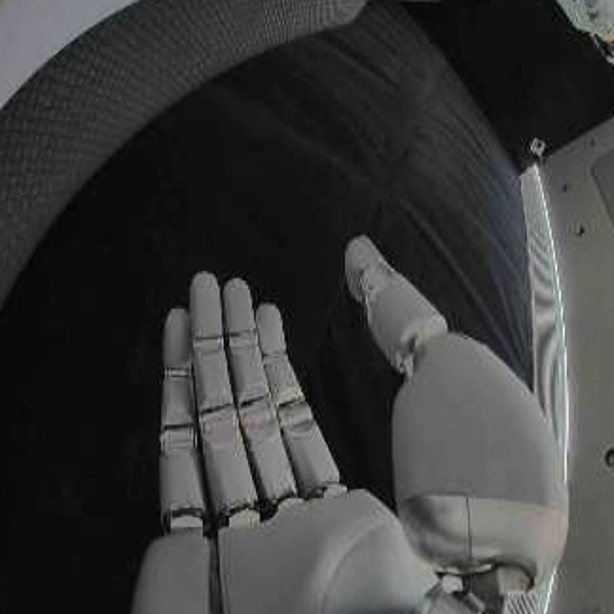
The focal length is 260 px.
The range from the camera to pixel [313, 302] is 62.0 centimeters.
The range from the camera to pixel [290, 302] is 59.1 centimeters.
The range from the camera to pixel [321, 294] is 63.5 centimeters.
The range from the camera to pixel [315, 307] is 61.8 centimeters.
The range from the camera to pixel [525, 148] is 192.3 centimeters.
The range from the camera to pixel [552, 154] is 169.7 centimeters.
